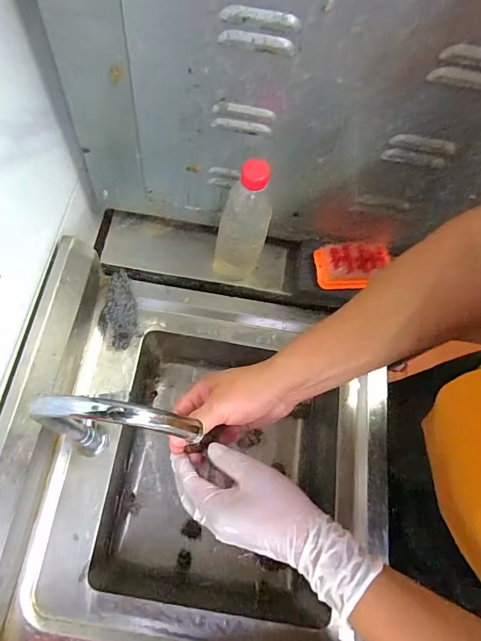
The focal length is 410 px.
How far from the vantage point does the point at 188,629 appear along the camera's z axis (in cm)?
51.1

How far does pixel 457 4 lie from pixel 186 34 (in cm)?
23.1

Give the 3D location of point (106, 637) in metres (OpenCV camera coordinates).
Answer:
(-0.162, 0.374, 0.490)

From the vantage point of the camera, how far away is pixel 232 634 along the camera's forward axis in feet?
1.667

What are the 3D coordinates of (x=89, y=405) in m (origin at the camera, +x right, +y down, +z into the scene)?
(-0.118, 0.064, 0.312)

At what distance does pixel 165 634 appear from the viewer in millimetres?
504

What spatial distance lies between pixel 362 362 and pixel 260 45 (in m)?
0.322

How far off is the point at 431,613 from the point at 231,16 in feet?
1.697

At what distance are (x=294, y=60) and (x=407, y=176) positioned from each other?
20.9cm

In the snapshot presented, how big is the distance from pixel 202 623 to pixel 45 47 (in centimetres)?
68.1

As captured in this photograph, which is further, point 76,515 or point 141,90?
point 76,515

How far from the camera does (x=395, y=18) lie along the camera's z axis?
0.355 m

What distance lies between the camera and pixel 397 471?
59.9cm

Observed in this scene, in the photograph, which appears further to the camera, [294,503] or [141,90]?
[141,90]

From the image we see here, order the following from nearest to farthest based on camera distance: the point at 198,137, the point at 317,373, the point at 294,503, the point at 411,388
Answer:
the point at 294,503, the point at 317,373, the point at 198,137, the point at 411,388

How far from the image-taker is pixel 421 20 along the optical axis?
35.5 cm

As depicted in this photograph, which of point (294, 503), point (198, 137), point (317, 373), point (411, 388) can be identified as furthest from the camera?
point (411, 388)

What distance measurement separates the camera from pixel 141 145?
516mm

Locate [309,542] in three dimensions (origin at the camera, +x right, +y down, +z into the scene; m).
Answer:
(0.056, 0.186, 0.360)

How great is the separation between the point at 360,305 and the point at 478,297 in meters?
0.102

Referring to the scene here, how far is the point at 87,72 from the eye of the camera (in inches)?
16.55

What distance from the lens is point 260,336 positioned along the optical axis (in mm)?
655

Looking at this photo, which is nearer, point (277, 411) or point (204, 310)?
point (277, 411)
